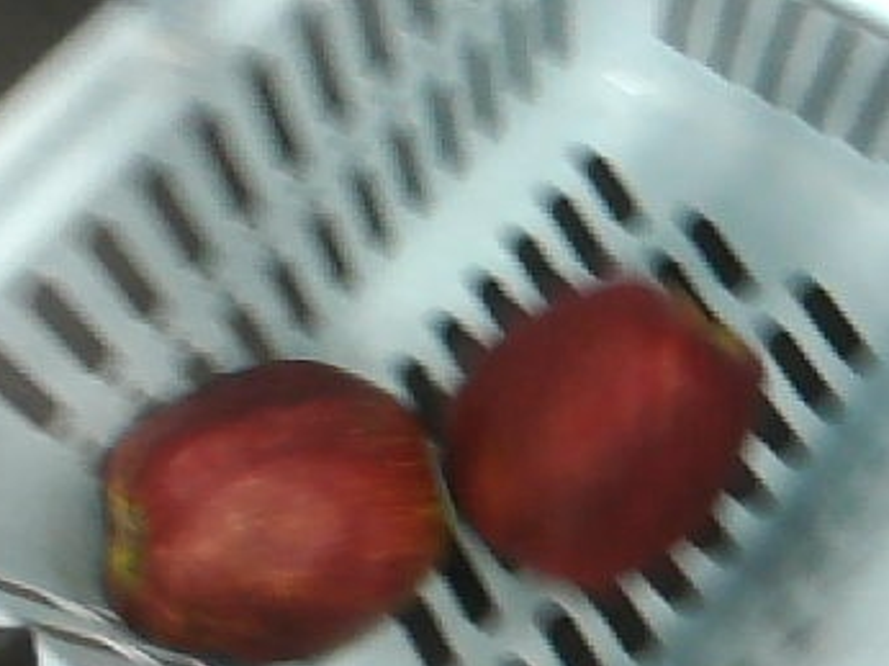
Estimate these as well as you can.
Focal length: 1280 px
I'd like to know the width of the dark red apple at (273, 510). -> ~7.7 centimetres
If I'm looking through this camera, how far away is the dark red apple at (273, 510)? -> ~28.5 centimetres
